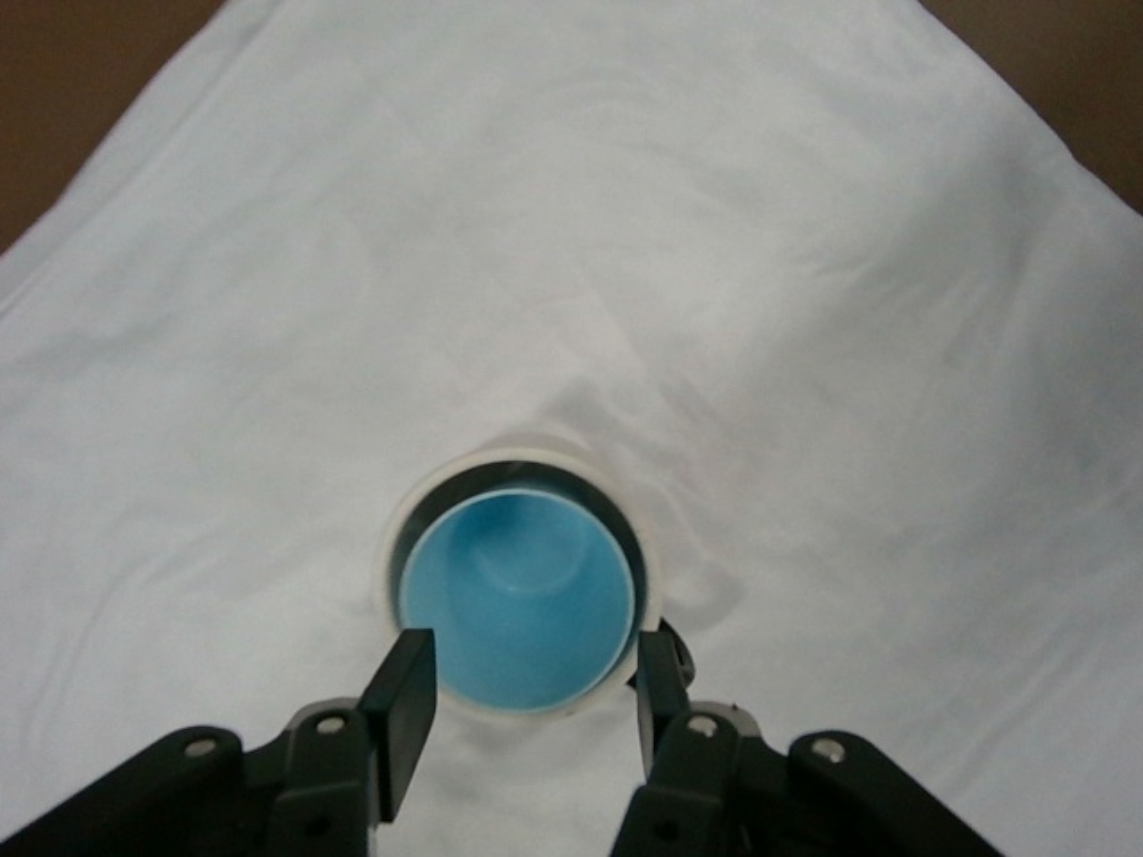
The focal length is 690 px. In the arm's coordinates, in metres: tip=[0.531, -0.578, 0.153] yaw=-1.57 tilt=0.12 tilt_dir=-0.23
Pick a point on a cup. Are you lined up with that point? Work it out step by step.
Cup: pixel (513, 599)
Where the gripper would land: (543, 609)
Gap right in the picture ≈ -0.011 m
Gap up in the picture ≈ 0.004 m
Picture right, in the arm's axes = (cos(yaw), sin(yaw)) = (cos(-1.57), sin(-1.57)) = (0.001, -1.000)
Picture up, in the arm's axes = (-sin(yaw), cos(yaw)) = (1.000, 0.001)
Move = gap right × picture right + gap up × picture up = -0.011 × (0.001, -1.000) + 0.004 × (1.000, 0.001) = (0.004, 0.011) m
Target = tip + move = (0.531, -0.578) + (0.004, 0.011) = (0.535, -0.567) m
Length of the move = √(0.004² + 0.011²) = 0.012 m
Lined up (within 0.02 m)? 0.012 < 0.02, so yes
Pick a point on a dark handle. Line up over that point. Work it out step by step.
Dark handle: pixel (668, 640)
Where the gripper would land: (543, 609)
Gap right in the picture ≈ 0.031 m
Gap up in the picture ≈ 0.017 m (as if seen from straight overhead; perspective puts the point's pixel below the landing spot)
Picture right, in the arm's axes = (cos(yaw), sin(yaw)) = (cos(-1.57), sin(-1.57)) = (0.001, -1.000)
Picture up, in the arm's axes = (-sin(yaw), cos(yaw)) = (1.000, 0.001)
Move = gap right × picture right + gap up × picture up = 0.031 × (0.001, -1.000) + 0.017 × (1.000, 0.001) = (0.017, -0.031) m
Target = tip + move = (0.531, -0.578) + (0.017, -0.031) = (0.548, -0.609) m
Length of the move = √(0.017² + (-0.031)²) = 0.035 m
Lined up before the move (within 0.02 m)? 0.035 ≥ 0.02, so no
